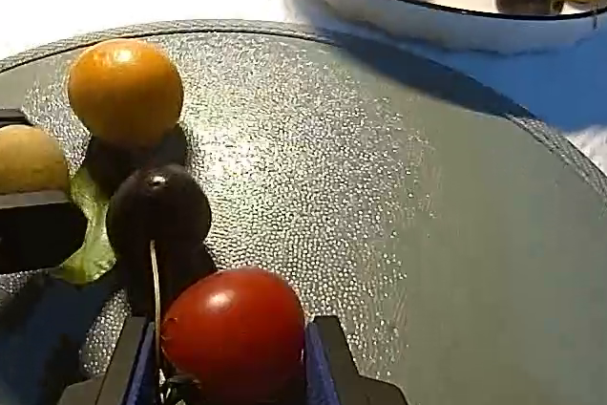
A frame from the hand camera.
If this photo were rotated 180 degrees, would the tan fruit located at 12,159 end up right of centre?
Yes
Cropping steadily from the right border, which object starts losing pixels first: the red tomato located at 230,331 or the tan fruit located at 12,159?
The red tomato
